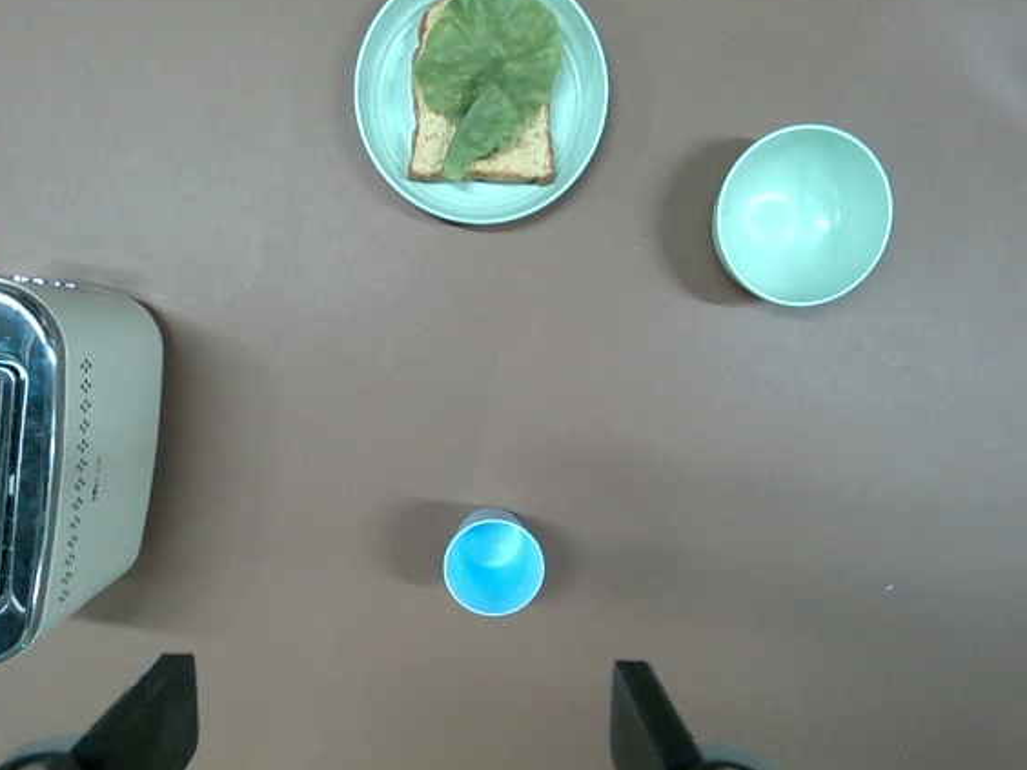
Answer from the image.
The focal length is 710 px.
Question: the pale green bowl at <802, 219> how wide
[centimetres] No need to be exact. Reply in plain English.
Answer: 13 cm

Question: The pale green bowl at <802, 219> is how far from the camera in centimetres? No need to be exact. Reply in plain English.
Answer: Looks like 58 cm.

